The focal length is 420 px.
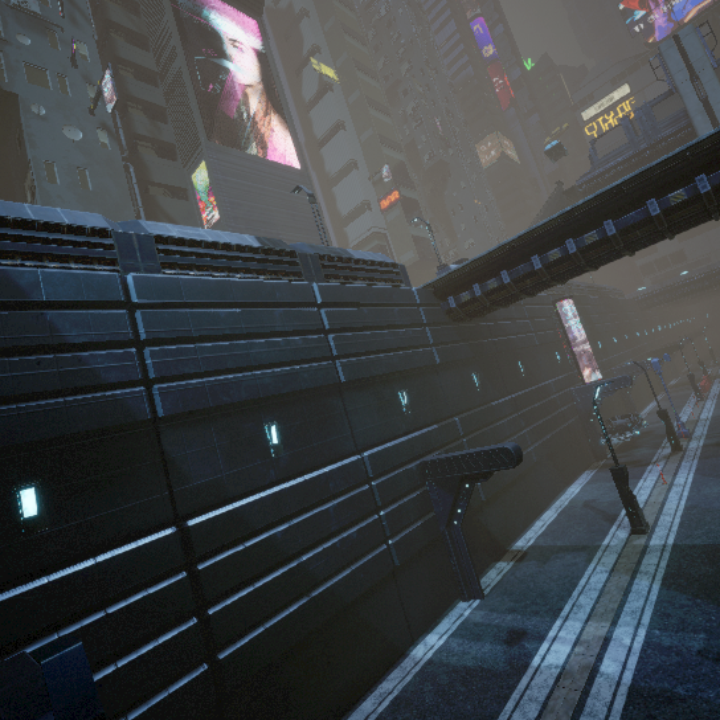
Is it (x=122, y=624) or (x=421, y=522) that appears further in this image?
(x=421, y=522)

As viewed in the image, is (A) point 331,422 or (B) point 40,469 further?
(A) point 331,422

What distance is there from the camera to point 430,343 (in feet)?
61.1

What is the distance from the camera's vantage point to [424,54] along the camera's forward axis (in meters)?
71.3

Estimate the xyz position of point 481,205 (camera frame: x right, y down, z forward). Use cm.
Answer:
(1941, -2477, 6832)

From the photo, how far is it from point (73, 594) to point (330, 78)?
66.5 metres

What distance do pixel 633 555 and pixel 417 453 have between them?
788cm

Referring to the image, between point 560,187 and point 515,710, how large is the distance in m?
40.0

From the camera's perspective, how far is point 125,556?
8271 mm

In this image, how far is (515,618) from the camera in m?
12.8

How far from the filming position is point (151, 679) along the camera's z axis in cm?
798

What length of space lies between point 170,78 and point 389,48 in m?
58.8

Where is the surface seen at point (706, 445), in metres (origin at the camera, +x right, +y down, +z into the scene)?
(19.74, 4.87, 24.49)

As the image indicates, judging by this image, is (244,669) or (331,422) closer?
(244,669)

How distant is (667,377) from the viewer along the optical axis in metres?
57.4

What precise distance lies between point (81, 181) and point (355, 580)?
24484 millimetres

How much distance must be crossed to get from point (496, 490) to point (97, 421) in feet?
51.6

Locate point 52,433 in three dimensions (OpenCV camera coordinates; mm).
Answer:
(-5924, 1412, 8054)

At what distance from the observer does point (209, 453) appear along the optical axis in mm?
10325

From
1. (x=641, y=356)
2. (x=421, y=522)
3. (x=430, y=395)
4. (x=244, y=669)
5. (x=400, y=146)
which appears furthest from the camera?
(x=400, y=146)

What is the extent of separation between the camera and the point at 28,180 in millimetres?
22495

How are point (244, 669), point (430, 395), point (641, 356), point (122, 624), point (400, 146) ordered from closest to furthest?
1. point (122, 624)
2. point (244, 669)
3. point (430, 395)
4. point (641, 356)
5. point (400, 146)

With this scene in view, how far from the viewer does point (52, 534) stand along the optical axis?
776 cm
